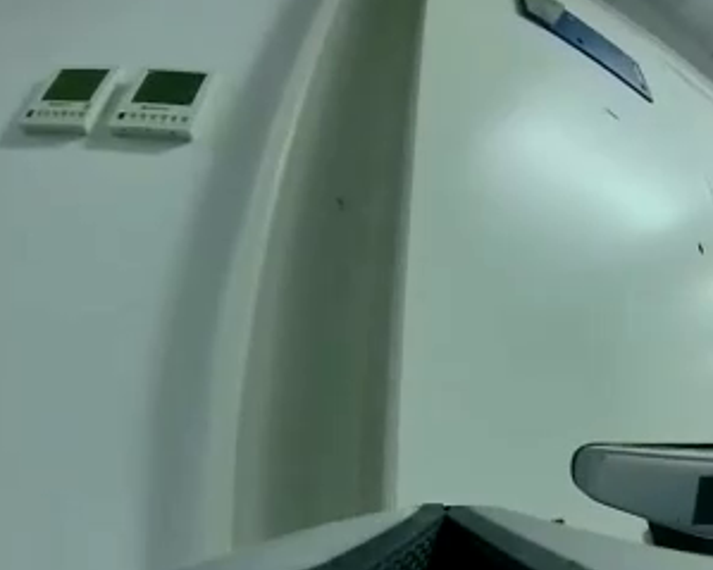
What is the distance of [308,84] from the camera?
347mm

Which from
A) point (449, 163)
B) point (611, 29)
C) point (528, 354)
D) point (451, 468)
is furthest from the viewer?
point (611, 29)

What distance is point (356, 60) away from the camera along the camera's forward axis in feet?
1.209

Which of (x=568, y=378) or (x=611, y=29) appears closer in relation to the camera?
(x=568, y=378)

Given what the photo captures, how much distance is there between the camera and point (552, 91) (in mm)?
346

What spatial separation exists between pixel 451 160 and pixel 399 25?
22.0 centimetres

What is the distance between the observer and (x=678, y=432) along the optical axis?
235mm

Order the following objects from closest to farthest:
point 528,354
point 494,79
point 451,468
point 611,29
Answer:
point 451,468, point 528,354, point 494,79, point 611,29

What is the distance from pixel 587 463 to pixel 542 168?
26.5 centimetres

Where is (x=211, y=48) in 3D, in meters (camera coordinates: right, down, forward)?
(-0.163, -0.253, 0.359)

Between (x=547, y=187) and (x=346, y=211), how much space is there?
176 millimetres

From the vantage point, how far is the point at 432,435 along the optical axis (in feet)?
0.628

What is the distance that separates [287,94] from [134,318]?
0.789ft

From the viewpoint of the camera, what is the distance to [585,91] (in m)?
0.371

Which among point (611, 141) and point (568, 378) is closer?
point (568, 378)

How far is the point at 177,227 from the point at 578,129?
400 mm

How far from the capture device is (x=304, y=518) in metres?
0.216

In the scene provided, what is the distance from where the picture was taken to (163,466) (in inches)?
8.67

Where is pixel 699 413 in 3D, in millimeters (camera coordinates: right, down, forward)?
(349, 126, 249)

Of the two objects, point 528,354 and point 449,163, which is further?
point 449,163

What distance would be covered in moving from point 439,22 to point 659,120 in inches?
15.37

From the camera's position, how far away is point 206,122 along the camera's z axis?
324 mm

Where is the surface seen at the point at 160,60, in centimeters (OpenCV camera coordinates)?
(-21.0, -23.4, 34.4)
